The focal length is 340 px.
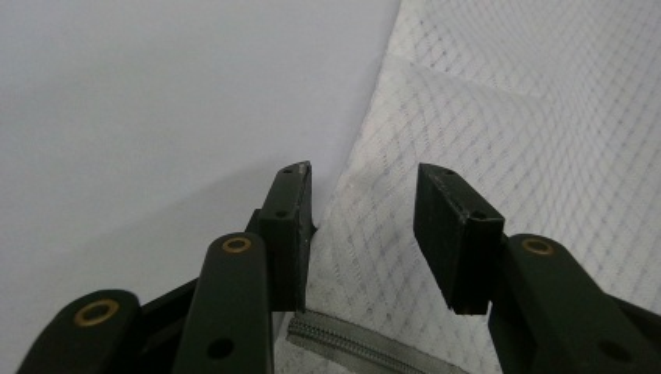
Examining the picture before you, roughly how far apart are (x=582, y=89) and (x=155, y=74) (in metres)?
0.196

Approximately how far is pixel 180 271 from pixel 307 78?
86 mm

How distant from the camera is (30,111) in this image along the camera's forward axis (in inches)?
4.35

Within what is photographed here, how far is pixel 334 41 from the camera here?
0.146m

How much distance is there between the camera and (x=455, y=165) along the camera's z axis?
0.423 ft

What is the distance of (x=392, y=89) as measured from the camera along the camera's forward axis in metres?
0.143

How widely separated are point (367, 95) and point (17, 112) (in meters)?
0.122

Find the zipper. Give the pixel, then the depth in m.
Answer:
[351, 351], 0.090 m

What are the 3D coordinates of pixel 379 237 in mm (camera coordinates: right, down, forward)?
(15, 16, 105)

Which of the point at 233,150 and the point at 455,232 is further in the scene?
the point at 233,150

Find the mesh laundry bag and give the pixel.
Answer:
(505, 117)

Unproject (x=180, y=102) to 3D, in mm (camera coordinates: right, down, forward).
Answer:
(-55, -31, 122)

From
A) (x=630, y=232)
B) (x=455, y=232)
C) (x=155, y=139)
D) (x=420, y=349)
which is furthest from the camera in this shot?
(x=630, y=232)

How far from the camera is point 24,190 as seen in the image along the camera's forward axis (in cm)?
10.2

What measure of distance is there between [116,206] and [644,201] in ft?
0.677

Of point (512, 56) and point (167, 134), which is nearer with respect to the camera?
point (167, 134)

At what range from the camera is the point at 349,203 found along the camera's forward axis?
10.9 centimetres

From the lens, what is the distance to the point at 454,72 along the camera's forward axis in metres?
0.154

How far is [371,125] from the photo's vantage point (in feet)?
0.443
